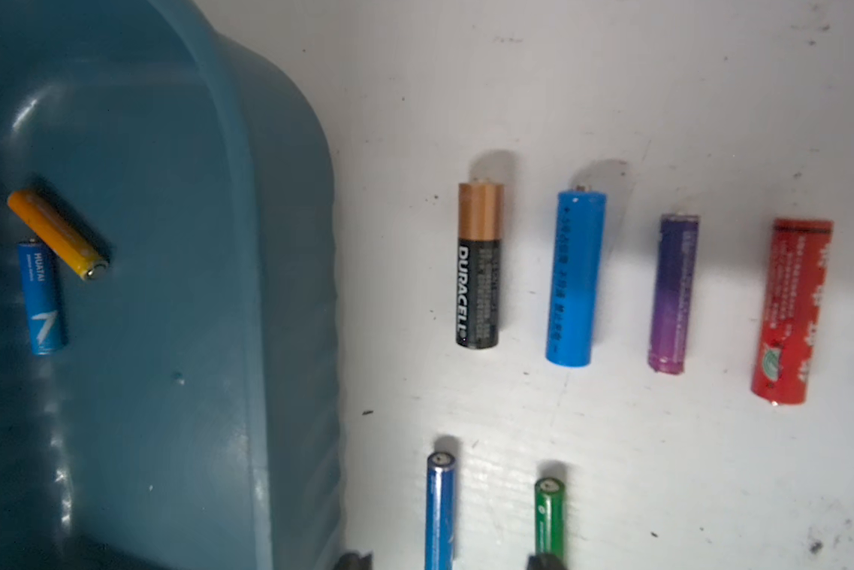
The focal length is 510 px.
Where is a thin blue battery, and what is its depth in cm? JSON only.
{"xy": [439, 516], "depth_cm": 17.7}
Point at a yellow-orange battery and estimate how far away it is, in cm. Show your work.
Location: (58, 233)
Opposite edges: (15, 191), (96, 271)
Size in pixels = √((96 - 15)² + (271 - 191)²) = 114 px
Real size ≈ 4.2 cm
Distance from the camera = focal length · real size / size in pixels = 510 · 4.2 / 114 = 18.8 cm
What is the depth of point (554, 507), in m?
0.167
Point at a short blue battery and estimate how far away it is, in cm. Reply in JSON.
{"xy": [41, 298], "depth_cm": 20.1}
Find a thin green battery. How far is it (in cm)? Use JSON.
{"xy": [548, 516], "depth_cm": 16.7}
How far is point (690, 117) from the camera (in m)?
0.143
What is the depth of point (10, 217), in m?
0.203
